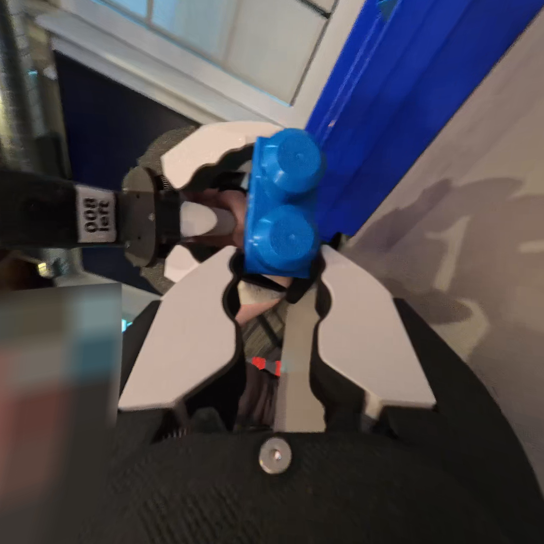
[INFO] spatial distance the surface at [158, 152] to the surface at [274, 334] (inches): 90.4
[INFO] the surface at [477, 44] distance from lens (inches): 8.4
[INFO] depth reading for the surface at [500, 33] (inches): 8.2
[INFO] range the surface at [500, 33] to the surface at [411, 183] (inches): 5.0
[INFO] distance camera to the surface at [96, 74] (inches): 48.3
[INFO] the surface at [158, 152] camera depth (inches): 7.2
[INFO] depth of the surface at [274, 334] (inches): 94.2
